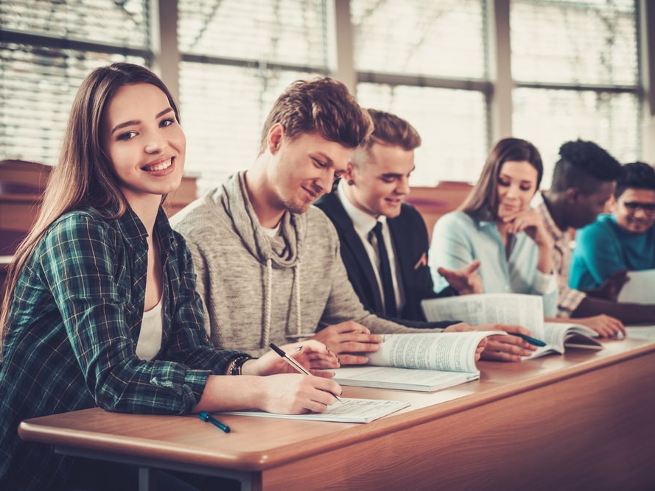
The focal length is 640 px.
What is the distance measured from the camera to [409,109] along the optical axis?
274 inches

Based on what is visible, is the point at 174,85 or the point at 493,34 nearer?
the point at 174,85

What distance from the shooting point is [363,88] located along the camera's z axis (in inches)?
265

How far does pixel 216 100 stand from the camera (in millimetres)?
6118

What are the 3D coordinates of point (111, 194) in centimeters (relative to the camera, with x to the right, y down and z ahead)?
(-38, -9, 113)

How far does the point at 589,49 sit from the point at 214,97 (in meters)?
4.56

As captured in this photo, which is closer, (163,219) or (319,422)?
(319,422)

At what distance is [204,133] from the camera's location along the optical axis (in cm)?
603

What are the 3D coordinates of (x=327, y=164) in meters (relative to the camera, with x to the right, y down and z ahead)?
(0.00, -0.21, 1.61)

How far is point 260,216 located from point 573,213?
155 cm

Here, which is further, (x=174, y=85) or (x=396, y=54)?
(x=396, y=54)

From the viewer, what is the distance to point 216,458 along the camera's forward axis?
71cm

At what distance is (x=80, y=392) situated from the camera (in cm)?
103

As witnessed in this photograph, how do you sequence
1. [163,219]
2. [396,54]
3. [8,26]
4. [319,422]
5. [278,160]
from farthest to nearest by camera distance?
[396,54], [8,26], [278,160], [163,219], [319,422]

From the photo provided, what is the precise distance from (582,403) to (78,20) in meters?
5.46

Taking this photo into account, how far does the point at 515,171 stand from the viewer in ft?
7.38

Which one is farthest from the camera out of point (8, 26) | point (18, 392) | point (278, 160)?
point (8, 26)

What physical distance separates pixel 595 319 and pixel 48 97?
4.96 metres

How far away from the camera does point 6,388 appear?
3.39 feet

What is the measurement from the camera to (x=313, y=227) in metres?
1.76

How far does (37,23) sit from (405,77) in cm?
363

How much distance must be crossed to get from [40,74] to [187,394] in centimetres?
525

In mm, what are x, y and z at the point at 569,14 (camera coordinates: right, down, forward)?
(2878, -2746, 7498)
